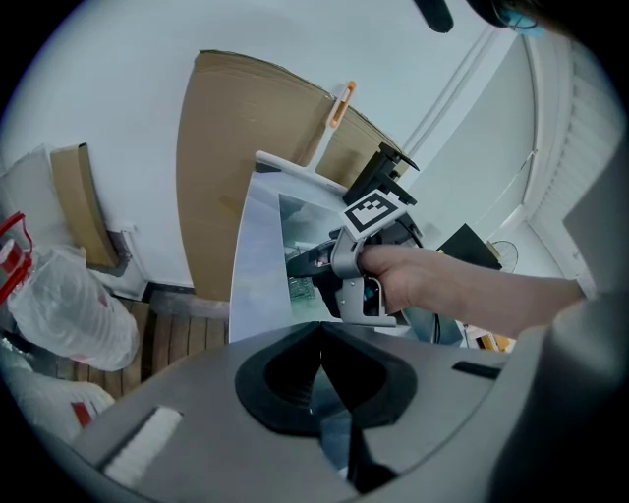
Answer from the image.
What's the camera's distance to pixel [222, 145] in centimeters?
Roughly 26.0 cm
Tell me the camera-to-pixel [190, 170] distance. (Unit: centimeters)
Roughly 27.4 cm
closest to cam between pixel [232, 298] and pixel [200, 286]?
Pixel [232, 298]
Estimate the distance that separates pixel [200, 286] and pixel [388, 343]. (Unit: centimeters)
Roughly 85.3 cm
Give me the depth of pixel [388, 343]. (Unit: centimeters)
Roughly 6.4 cm
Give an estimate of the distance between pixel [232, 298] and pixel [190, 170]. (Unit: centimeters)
Roughly 38.2 cm
